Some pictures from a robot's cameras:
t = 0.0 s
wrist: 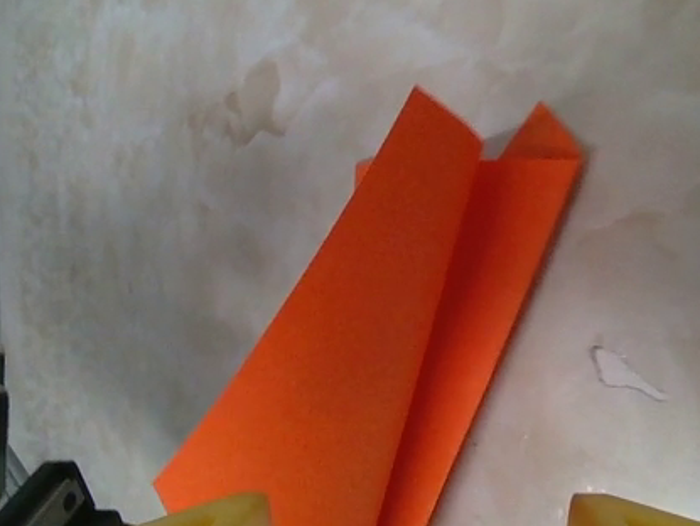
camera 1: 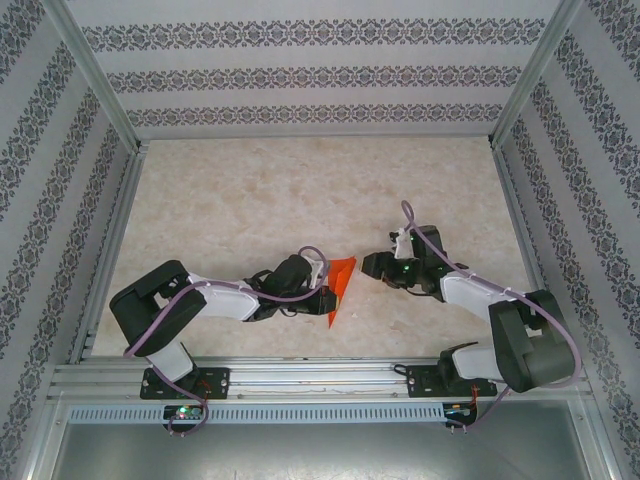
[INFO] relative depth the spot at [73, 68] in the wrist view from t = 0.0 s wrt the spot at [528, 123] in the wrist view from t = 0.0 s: 28.3 cm
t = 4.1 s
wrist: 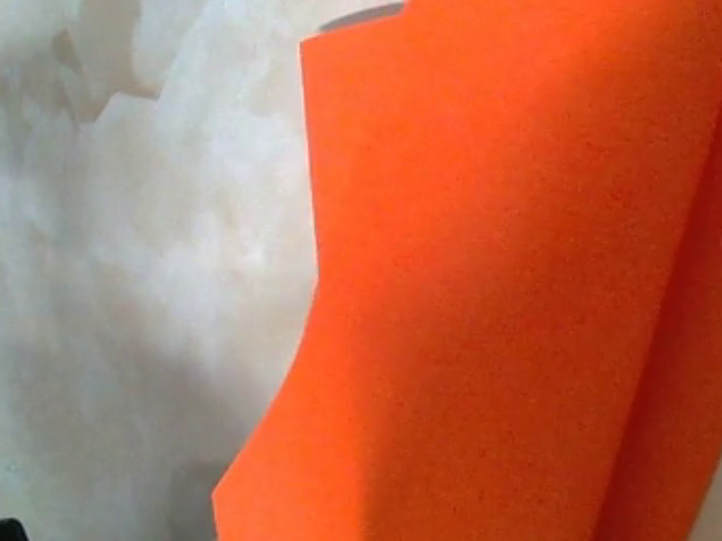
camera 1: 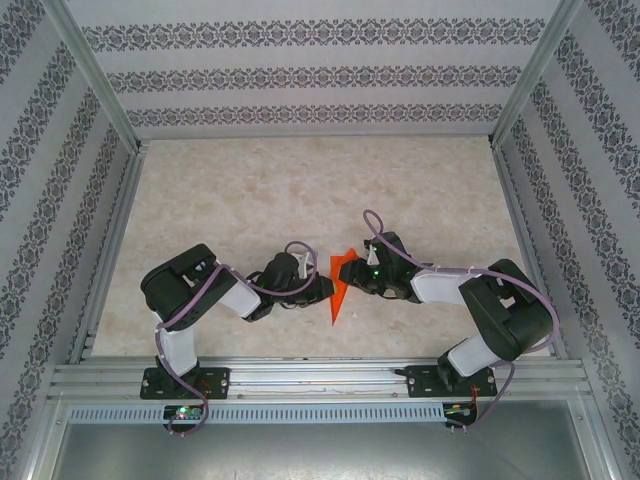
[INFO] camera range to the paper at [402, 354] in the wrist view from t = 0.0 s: 13.3 cm
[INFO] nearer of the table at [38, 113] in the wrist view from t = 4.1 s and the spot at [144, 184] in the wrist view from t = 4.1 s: the spot at [144, 184] in the wrist view from t = 4.1 s
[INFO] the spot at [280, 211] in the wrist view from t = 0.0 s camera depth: 22.4 cm
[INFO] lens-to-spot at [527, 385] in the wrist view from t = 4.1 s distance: 7.9 cm
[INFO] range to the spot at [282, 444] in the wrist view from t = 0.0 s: 13.1 cm
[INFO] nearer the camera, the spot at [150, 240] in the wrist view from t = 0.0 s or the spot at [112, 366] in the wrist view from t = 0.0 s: the spot at [150, 240] in the wrist view from t = 0.0 s
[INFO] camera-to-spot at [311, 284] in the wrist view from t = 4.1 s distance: 12.6 cm
